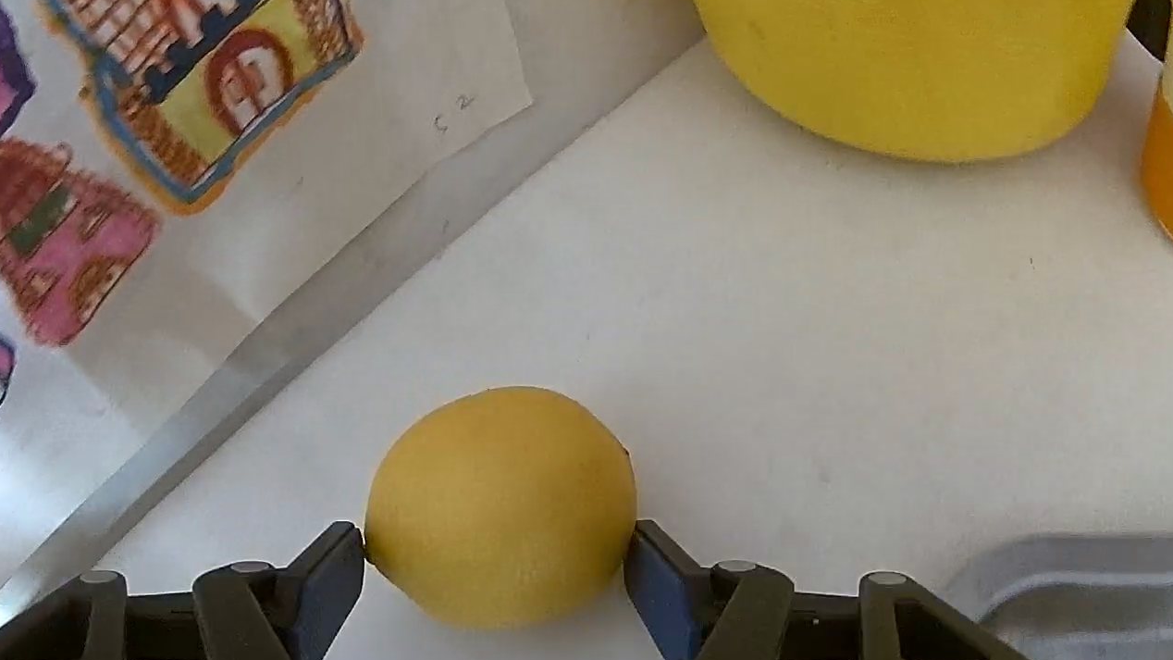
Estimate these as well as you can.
**Question:** How wide should I open the fingers to get around the lemon at (x=503, y=503)?
**Answer:** 51 millimetres.

